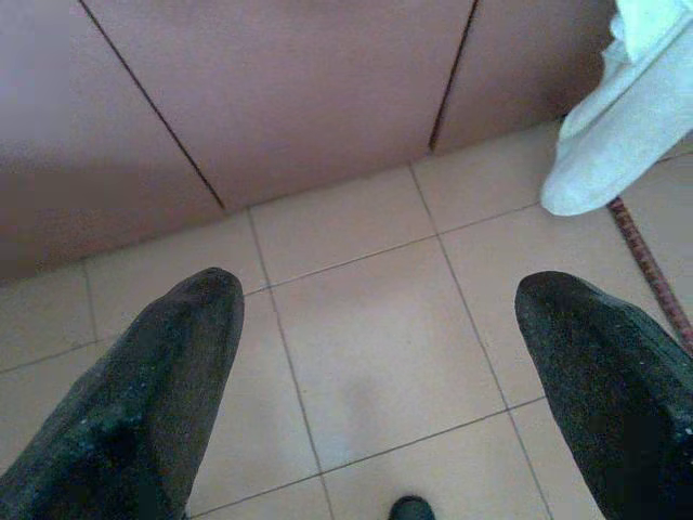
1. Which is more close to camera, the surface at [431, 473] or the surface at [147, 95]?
The surface at [147, 95] is nearer.
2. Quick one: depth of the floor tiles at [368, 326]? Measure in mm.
That's 715 millimetres.
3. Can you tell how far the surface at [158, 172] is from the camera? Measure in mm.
Roughly 548 millimetres from the viewpoint.
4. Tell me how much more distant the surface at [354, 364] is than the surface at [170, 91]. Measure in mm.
I'd say 274 millimetres.
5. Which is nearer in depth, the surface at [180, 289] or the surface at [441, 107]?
It's the surface at [180, 289].
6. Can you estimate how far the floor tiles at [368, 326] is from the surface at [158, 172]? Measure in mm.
Around 392 millimetres, point to point.
